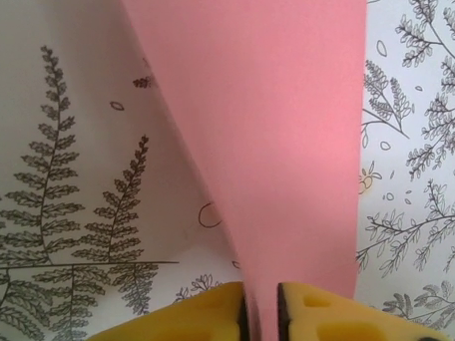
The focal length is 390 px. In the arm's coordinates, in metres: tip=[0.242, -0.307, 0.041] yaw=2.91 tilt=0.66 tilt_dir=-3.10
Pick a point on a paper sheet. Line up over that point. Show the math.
Paper sheet: at (269, 106)
Spot straight below the gripper: (210, 252)
Error right in the image ≈ 0.021 m
Error up in the image ≈ 0.042 m
Image right, in the arm's axes = (cos(yaw), sin(yaw)) = (cos(2.91), sin(2.91)) = (-0.973, 0.230)
Image up, in the arm's axes = (-sin(yaw), cos(yaw)) = (-0.230, -0.973)
Move = error right · image right + error up · image up = 0.021 · (-0.973, 0.230) + 0.042 · (-0.230, -0.973) = (-0.030, -0.036) m
Goal = tip + move = (0.242, -0.307) + (-0.030, -0.036) = (0.212, -0.343) m
Distance to move = √((-0.030)² + (-0.036)²) = 0.047 m
Lined up to begin with (within 0.02 m)? 0.047 ≥ 0.02, so no
